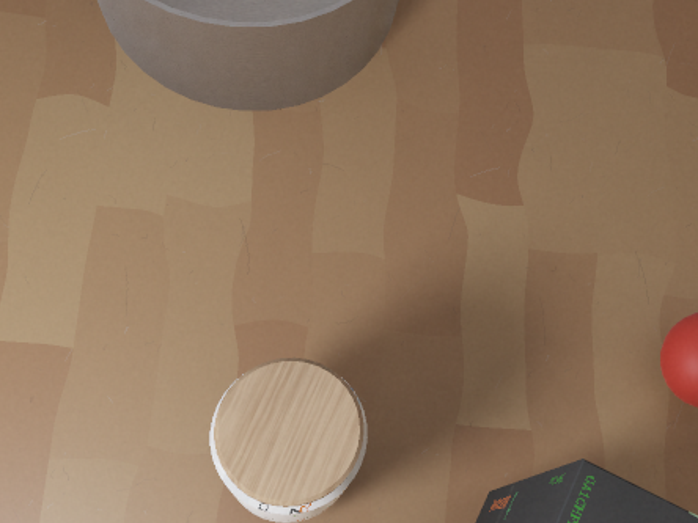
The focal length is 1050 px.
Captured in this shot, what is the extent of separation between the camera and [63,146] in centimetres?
66.0

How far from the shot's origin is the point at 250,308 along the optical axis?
0.639m

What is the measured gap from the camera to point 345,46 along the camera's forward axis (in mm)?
624

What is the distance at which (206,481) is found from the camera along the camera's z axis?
2.003ft

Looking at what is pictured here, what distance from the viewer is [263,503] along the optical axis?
491 millimetres

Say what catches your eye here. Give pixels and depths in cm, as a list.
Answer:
- jar [288,438]: 48.2 cm

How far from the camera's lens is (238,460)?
1.570 feet
